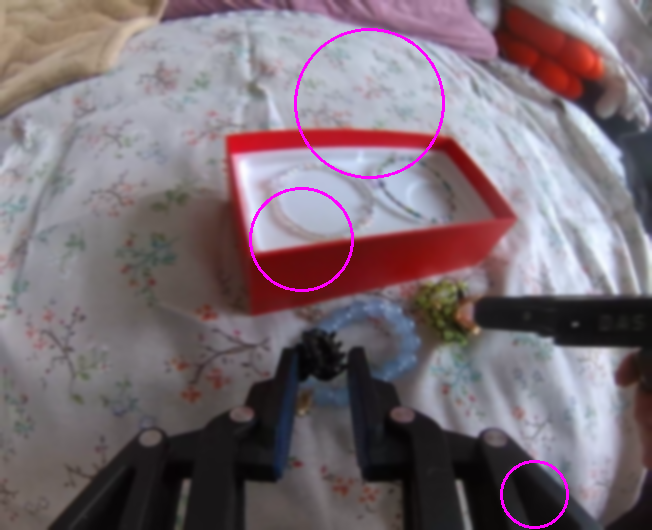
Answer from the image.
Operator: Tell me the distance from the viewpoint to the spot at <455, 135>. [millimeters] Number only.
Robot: 308
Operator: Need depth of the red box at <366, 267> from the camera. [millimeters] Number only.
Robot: 156
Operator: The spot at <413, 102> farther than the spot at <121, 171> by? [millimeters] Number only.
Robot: 134
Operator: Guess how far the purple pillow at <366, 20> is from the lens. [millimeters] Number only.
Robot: 446
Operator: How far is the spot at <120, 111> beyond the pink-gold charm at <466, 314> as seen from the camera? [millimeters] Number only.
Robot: 55
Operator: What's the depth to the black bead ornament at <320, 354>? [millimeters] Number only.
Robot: 119
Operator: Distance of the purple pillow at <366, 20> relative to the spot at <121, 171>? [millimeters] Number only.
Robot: 571
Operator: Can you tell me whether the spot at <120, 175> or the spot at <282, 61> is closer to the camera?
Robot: spot at <120, 175>
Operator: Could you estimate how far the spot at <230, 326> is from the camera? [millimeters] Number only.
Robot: 153
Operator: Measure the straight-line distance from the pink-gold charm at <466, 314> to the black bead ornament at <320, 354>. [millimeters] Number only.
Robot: 113
